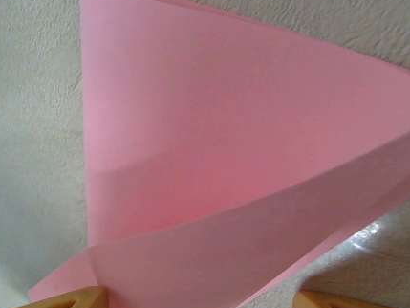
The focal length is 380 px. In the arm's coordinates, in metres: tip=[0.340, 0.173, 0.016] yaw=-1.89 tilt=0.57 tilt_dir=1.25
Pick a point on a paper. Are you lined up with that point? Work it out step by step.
Paper: pixel (234, 131)
Where the gripper would land: (215, 292)
Error right in the image ≈ 0.003 m
Error up in the image ≈ 0.044 m
Image right, in the arm's axes = (cos(yaw), sin(yaw)) = (cos(-1.89), sin(-1.89)) = (-0.314, -0.949)
Image up, in the arm's axes = (-sin(yaw), cos(yaw)) = (0.949, -0.314)
Move = error right × image right + error up × image up = 0.003 × (-0.314, -0.949) + 0.044 × (0.949, -0.314) = (0.041, -0.017) m
Target = tip + move = (0.340, 0.173) + (0.041, -0.017) = (0.381, 0.156) m
Length of the move = √(0.041² + (-0.017)²) = 0.044 m
Lined up (within 0.02 m)? 0.044 ≥ 0.02, so no
